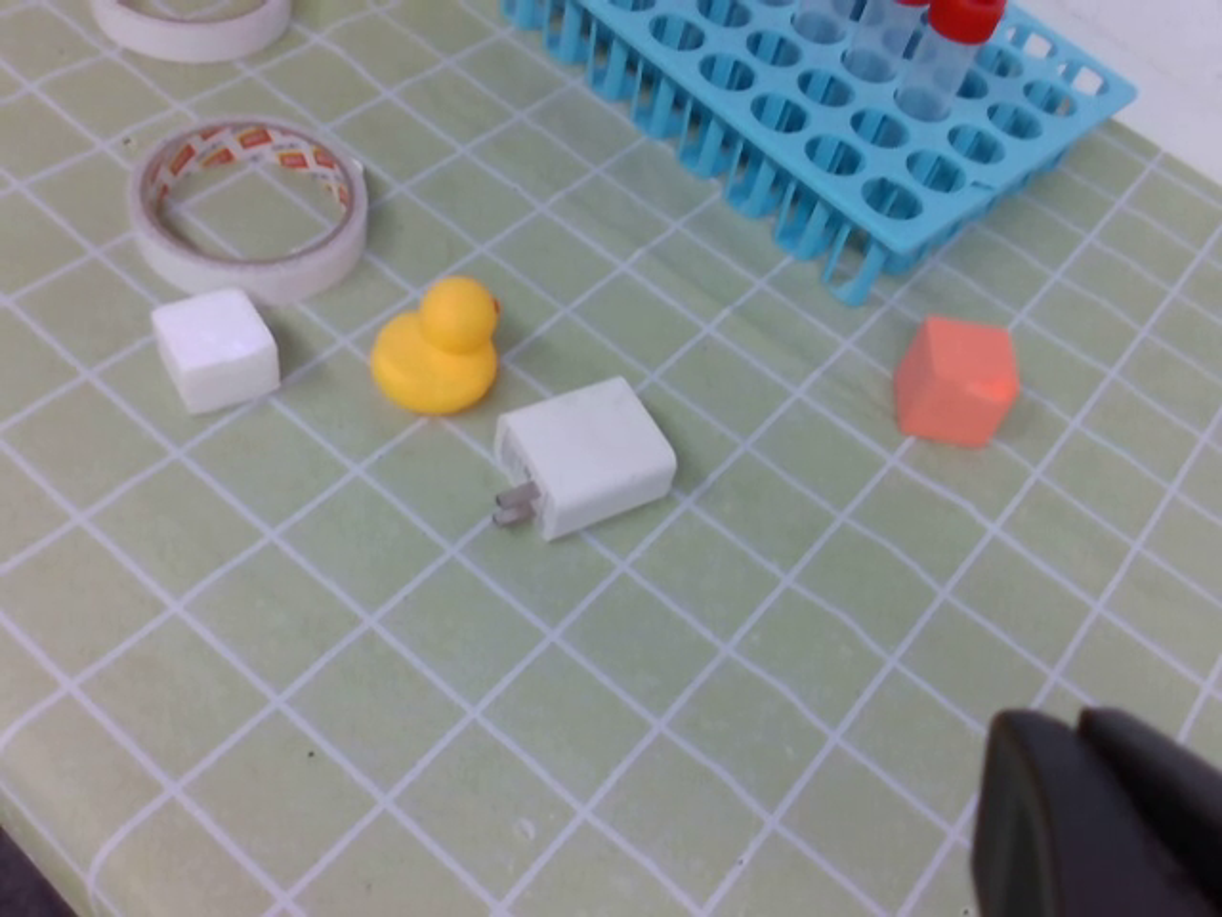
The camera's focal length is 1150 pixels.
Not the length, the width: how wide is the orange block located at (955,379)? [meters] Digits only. 0.053
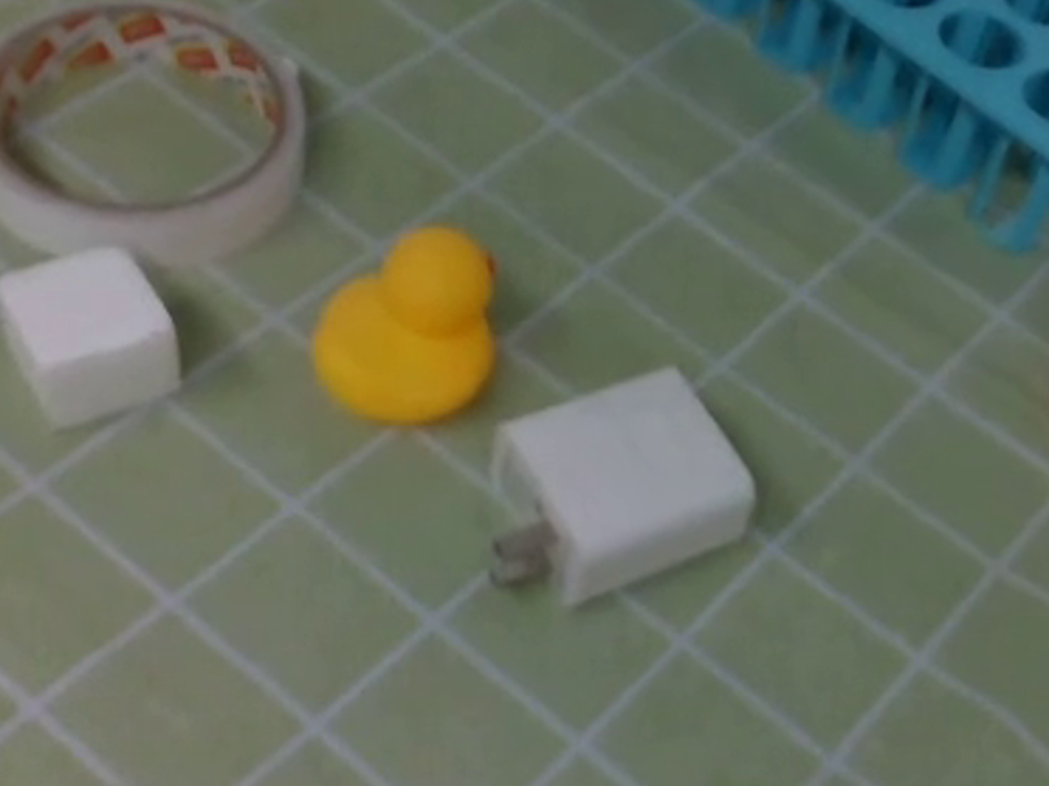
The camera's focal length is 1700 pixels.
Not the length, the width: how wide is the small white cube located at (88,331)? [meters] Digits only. 0.038
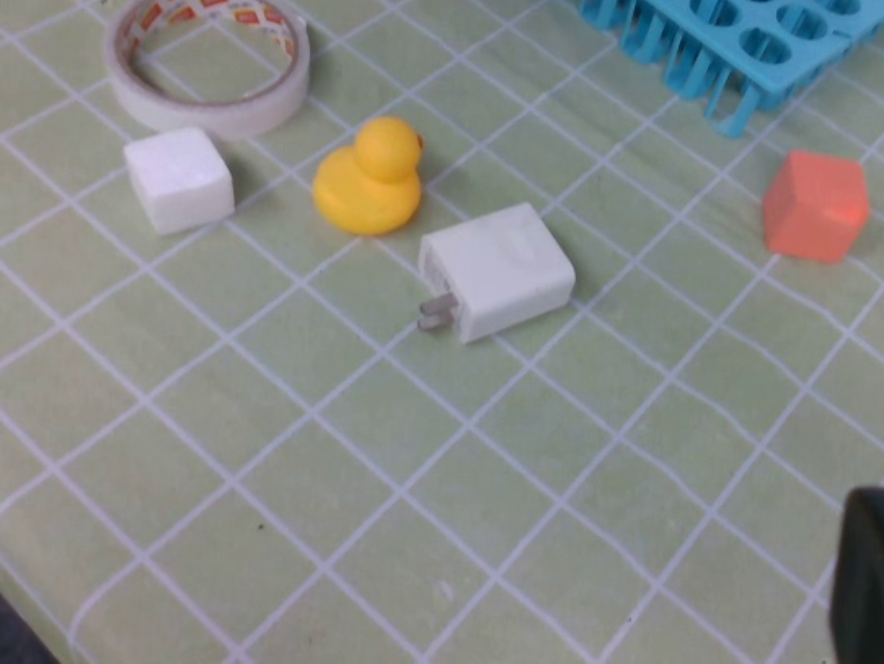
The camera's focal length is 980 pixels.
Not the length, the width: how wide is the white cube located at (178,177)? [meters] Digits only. 0.038
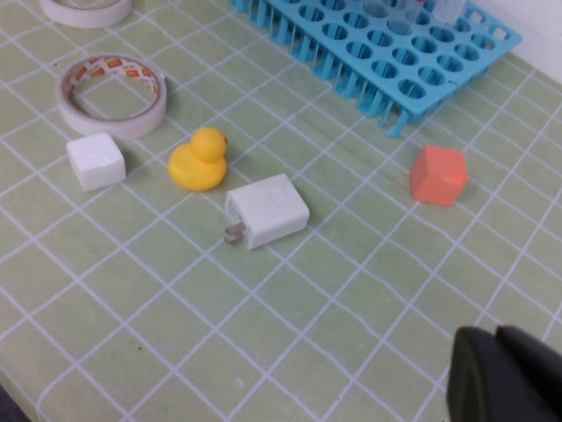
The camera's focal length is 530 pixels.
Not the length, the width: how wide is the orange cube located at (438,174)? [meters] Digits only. 0.050
